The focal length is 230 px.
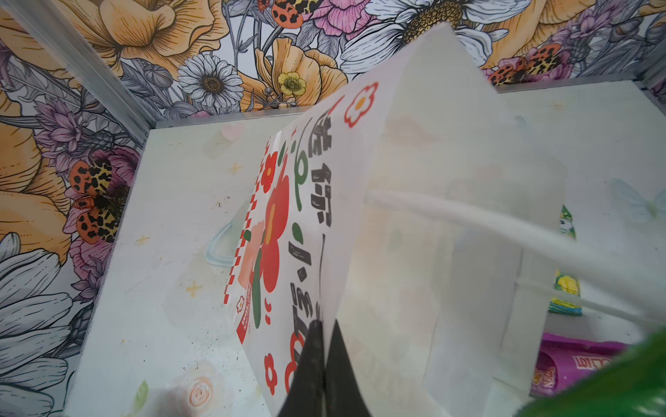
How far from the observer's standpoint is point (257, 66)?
18.70 inches

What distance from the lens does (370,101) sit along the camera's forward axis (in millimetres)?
83

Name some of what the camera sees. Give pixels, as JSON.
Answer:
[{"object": "paper bag", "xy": [415, 216]}]

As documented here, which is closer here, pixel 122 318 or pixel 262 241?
pixel 262 241

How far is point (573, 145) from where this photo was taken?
0.47 meters

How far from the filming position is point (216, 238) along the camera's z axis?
0.41m

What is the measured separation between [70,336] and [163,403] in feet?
0.67

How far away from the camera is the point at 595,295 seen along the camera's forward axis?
347 mm

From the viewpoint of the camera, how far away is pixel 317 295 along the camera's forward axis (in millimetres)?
93

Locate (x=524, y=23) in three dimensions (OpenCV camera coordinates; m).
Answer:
(0.386, -0.319, 0.449)

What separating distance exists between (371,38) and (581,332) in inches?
21.60

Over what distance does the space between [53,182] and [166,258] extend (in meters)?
0.20

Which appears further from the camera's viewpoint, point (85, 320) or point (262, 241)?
point (85, 320)

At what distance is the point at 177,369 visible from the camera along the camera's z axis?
12.95 inches

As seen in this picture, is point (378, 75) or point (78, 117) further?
point (78, 117)

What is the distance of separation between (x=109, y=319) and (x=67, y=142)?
28.3 centimetres

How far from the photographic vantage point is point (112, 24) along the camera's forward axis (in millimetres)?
392

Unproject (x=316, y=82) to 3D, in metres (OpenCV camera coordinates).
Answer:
(-0.018, -0.243, 0.516)
